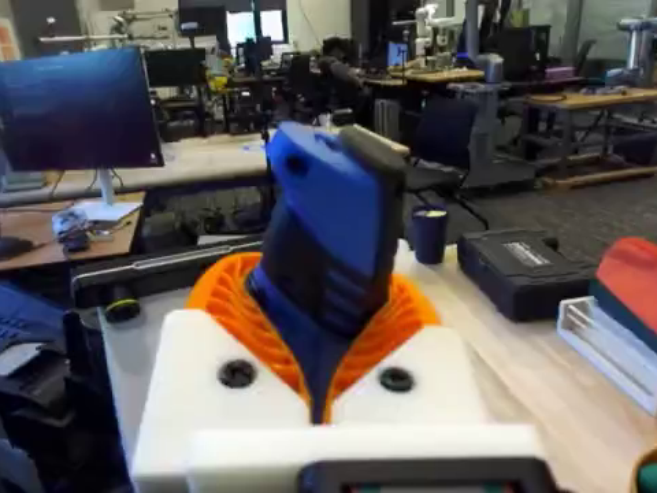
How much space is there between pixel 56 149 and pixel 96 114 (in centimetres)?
22.8

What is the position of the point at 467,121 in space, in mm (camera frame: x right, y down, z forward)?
(877, -795, 3194)

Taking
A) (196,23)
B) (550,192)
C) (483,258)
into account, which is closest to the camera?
(483,258)

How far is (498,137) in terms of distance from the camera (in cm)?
502.8

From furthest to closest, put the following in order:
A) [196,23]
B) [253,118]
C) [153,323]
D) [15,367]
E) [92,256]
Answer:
1. [196,23]
2. [253,118]
3. [92,256]
4. [15,367]
5. [153,323]

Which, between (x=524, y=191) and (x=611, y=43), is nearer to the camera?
(x=524, y=191)

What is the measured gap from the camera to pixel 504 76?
4513mm

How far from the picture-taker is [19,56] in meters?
3.182

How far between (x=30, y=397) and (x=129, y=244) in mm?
1154

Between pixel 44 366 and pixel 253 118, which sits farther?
pixel 253 118

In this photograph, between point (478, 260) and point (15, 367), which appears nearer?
point (15, 367)

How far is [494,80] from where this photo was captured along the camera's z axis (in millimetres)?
4230

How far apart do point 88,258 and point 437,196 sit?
2551mm

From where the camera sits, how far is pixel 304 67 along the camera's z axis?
183.09 inches

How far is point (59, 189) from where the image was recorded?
2024mm

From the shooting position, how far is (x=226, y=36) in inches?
202.56

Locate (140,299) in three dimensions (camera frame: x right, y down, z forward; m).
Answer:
(-0.113, 0.032, 0.298)

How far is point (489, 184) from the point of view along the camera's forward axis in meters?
4.078

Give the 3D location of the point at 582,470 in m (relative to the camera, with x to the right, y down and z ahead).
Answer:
(0.257, 0.227, 0.520)

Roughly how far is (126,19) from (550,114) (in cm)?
429.2

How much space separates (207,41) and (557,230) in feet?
12.632

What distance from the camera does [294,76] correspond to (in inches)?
184.07

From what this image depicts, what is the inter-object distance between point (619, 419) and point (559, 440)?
0.084 meters
